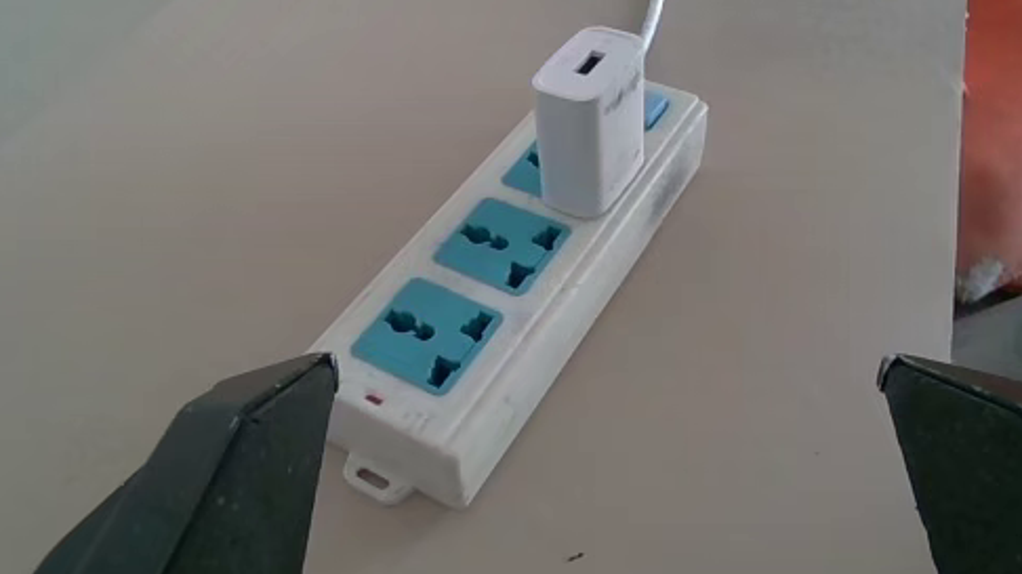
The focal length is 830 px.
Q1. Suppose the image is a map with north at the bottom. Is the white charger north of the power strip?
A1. No

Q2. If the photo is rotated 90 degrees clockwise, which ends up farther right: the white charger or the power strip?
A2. The white charger

